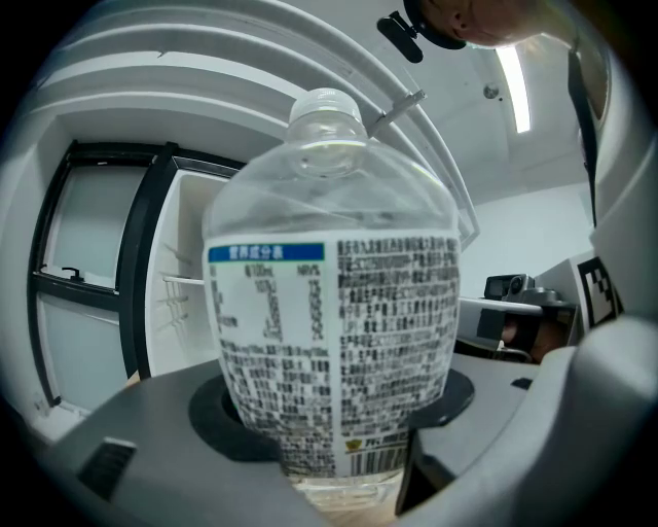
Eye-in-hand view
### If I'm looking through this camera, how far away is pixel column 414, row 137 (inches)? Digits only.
31.8

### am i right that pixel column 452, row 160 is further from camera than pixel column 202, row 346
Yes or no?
Yes

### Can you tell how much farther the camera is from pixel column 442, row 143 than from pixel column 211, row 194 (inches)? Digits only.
21.1

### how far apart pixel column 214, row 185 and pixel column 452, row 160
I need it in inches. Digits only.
57.4

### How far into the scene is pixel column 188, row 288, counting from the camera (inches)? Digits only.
10.8

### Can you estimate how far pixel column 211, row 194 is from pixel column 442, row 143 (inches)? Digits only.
50.7

